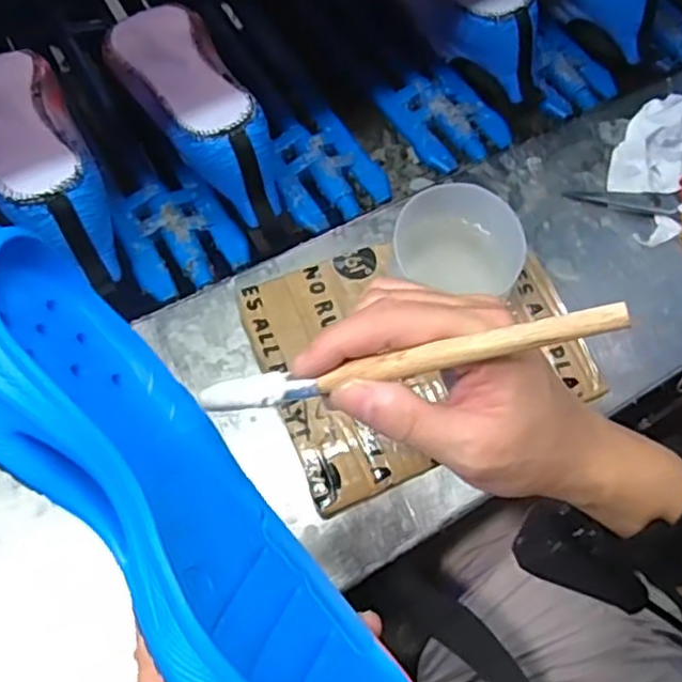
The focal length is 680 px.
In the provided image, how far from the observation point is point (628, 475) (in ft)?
0.995

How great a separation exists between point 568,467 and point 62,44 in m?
0.634

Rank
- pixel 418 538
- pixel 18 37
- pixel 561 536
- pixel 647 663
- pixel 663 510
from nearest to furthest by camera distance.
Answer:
pixel 663 510, pixel 561 536, pixel 418 538, pixel 647 663, pixel 18 37

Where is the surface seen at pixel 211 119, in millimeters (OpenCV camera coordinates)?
(-99, -169, 518)

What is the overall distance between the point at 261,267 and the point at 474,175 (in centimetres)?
20.3

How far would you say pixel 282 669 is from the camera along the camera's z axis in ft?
0.934

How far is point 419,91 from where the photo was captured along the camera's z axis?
26.65 inches

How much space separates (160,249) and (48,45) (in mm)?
267

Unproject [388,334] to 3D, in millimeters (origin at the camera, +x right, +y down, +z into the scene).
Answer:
(19, -3, 272)

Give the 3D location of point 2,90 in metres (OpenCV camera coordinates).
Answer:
(-0.279, -0.208, 0.570)

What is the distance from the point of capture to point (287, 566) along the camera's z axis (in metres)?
0.339

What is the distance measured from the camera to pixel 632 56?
678 millimetres

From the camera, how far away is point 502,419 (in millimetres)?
274

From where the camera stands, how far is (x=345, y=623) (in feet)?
1.085

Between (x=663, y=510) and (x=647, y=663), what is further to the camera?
(x=647, y=663)

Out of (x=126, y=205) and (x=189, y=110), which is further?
(x=126, y=205)

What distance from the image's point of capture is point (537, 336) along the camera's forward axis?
0.251 m

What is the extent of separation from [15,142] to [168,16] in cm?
20.5

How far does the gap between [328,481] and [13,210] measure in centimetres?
28.9

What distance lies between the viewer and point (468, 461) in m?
0.273

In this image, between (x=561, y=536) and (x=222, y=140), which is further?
(x=222, y=140)

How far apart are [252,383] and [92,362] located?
7.5cm

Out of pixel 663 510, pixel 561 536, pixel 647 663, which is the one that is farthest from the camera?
pixel 647 663
